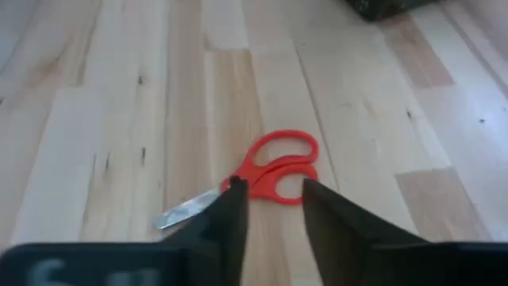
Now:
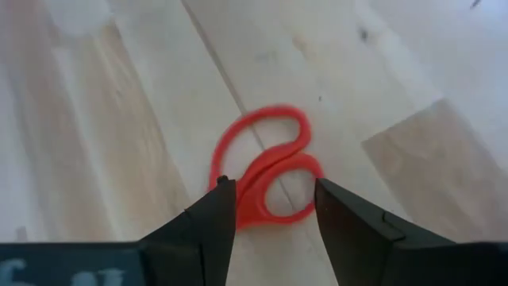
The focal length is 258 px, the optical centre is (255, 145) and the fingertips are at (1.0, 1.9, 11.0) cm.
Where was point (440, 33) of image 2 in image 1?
[456, 130]
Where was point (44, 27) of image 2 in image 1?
[200, 36]
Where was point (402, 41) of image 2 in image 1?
[432, 127]
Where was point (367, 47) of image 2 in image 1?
[410, 122]
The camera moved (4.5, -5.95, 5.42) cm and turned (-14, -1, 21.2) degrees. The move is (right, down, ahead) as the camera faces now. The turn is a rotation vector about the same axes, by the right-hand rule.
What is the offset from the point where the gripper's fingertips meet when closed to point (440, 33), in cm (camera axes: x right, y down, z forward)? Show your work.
In image 1: (456, 130)
Lens distortion: small
With the camera's turn undone = (456, 130) rotated by (14, 1, -21.2) degrees = (447, -17)
Parallax in y = -17 - 33 = -50 px
Pixels from centre = -17 - 145 = -162 px
Depth = (focal length * move down - pixels from centre * move ahead) / parallax = (258 * (-5.95) - (-162) * 5.42) / (-50) = (-1535.1 - (-878.04)) / (-50) = -657.06 / (-50) = 13.1 cm
Right of the camera: about 9.5 cm
Down from the camera: about -5.8 cm
From the fingertips = (right, down, depth) - fingertips = (9.5, -5.8, 13.1) - (1.0, 1.9, 11.0) = (8.5, -7.7, 2.1) cm
Would the fingertips close on that exact spot? no
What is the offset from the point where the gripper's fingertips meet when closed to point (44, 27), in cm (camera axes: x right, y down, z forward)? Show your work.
In image 1: (200, 36)
Lens distortion: small
With the camera's turn undone = (200, 36) rotated by (14, 1, -21.2) degrees = (145, -14)
Parallax in x = 145 - 44 = 101 px
Pixels from centre = 145 - 255 = -110 px
Depth = (focal length * move right - pixels from centre * move ahead) / parallax = (258 * 4.5 - (-110) * 5.42) / 101 = (1161 - (-596.2)) / 101 = 1757.2 / 101 = 17.4 cm
Right of the camera: about -14.5 cm
Down from the camera: about -8.1 cm
From the fingertips = (right, down, depth) - fingertips = (-14.5, -8.1, 17.4) - (1.0, 1.9, 11.0) = (-15.5, -10.0, 6.4) cm
Would the fingertips close on that exact spot? no
